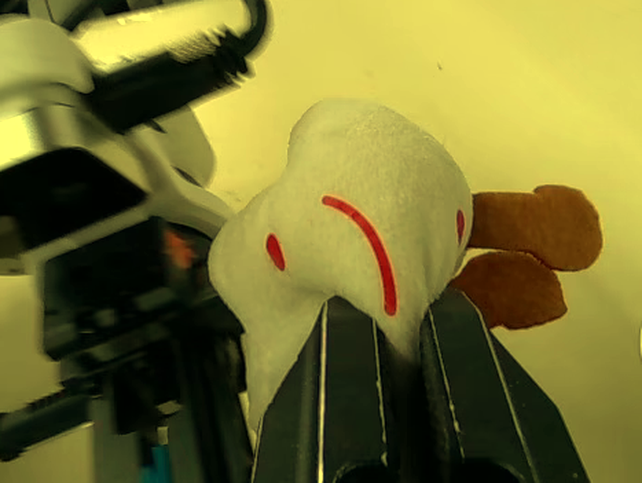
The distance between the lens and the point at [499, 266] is 12.3cm.
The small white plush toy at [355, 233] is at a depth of 8.4cm.
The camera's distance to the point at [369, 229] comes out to 8.4cm.
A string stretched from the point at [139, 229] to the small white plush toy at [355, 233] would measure 7.8cm.
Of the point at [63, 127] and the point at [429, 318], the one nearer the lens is the point at [429, 318].
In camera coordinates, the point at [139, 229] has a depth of 14.2cm.
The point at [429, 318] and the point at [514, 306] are 5.6cm apart.
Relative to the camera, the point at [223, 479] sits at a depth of 12.0cm.
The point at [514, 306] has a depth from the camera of 12.4cm.
